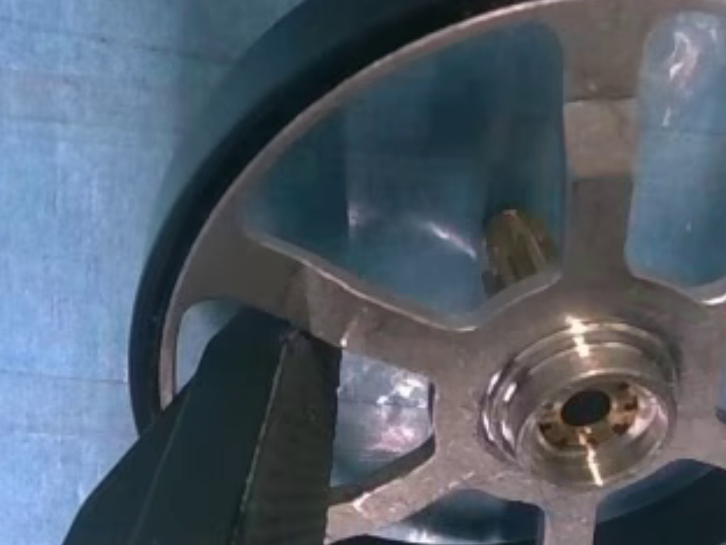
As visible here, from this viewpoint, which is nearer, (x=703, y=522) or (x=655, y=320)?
(x=655, y=320)

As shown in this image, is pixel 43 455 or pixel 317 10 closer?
pixel 317 10

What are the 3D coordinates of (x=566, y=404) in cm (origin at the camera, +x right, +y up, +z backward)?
(2.2, -1.4, -9.6)

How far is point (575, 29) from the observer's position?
78 millimetres

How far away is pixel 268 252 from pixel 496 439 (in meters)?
0.032

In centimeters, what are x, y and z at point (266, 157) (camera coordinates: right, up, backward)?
(-0.9, 1.1, -8.5)

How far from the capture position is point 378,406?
4.83 inches

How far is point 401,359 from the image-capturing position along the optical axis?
3.75 inches

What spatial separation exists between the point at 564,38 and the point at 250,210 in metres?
0.034

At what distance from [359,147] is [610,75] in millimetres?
35

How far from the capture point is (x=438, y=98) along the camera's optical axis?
10.4 cm

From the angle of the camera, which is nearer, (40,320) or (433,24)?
(433,24)

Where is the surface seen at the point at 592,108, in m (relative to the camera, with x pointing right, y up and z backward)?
(0.021, 0.015, -0.082)

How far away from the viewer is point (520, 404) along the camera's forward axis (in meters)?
0.093

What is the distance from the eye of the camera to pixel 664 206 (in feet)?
0.350

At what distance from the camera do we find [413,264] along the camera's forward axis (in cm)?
11.0

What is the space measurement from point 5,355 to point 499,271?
6.5 cm

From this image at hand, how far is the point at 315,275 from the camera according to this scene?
9.2 cm

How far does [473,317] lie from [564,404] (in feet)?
0.044

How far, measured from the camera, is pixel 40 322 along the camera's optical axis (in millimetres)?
120

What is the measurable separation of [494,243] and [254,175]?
31mm
